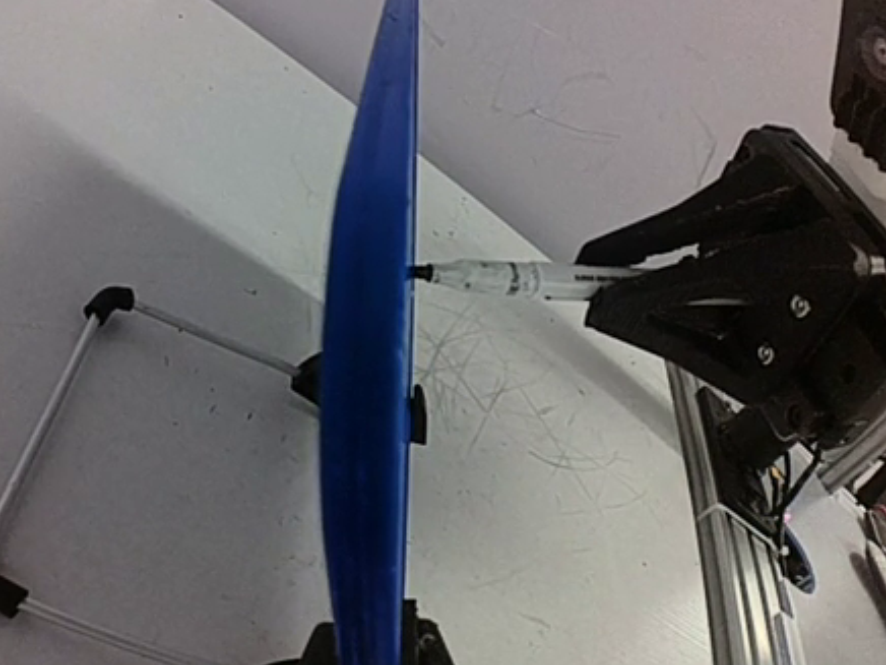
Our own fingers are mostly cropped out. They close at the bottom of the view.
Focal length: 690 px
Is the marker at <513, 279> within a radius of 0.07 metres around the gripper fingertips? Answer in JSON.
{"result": false}
